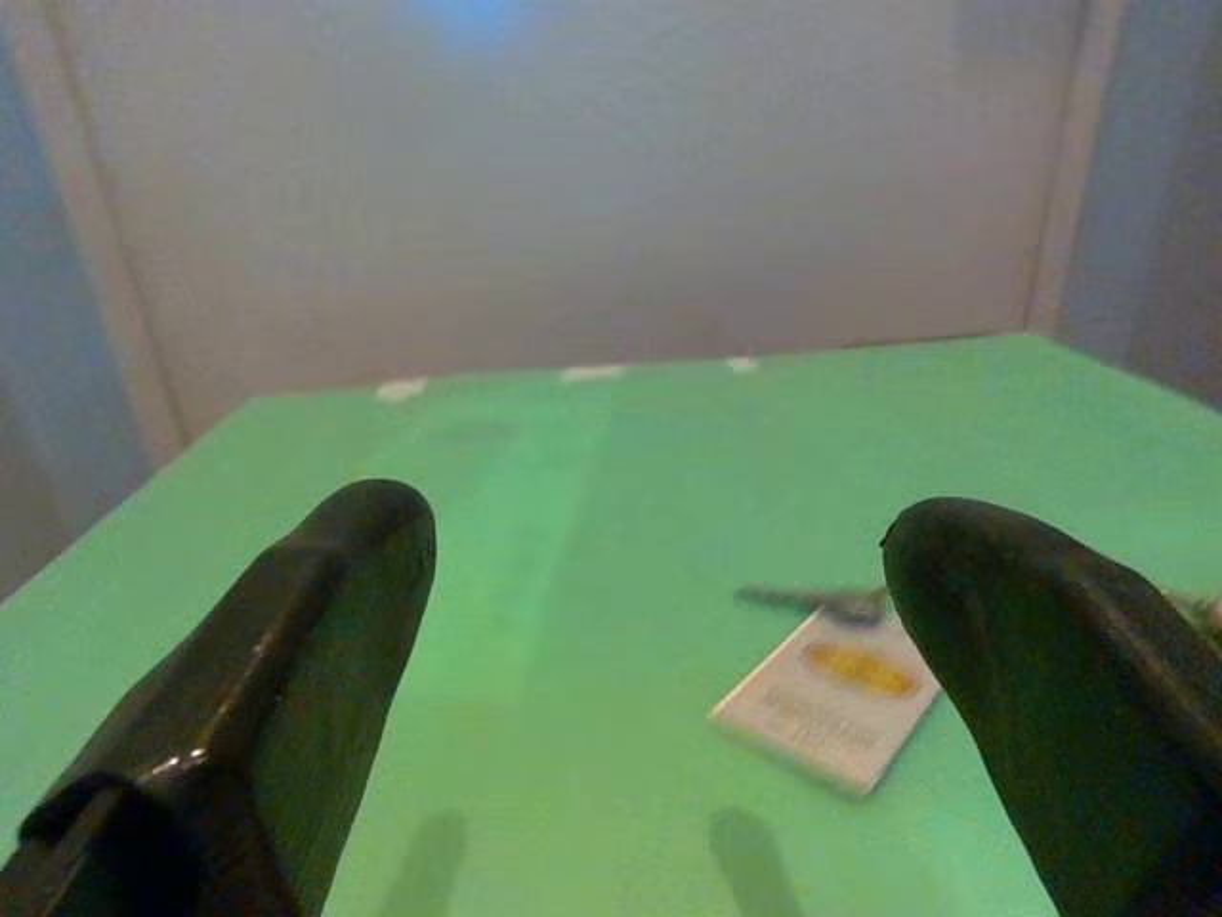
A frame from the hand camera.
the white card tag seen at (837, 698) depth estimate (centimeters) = 24.2
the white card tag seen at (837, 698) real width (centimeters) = 5.0
